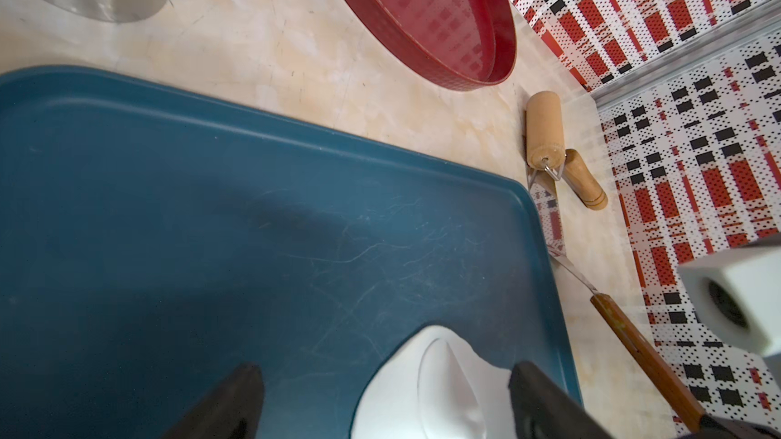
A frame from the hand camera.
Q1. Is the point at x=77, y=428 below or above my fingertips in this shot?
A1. below

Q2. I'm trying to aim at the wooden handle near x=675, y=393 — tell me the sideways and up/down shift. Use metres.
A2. 0.227 meters to the right / 0.139 meters down

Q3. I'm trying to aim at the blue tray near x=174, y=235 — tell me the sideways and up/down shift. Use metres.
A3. 0.086 meters to the left / 0.022 meters up

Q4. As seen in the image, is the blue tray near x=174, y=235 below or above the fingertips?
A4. above

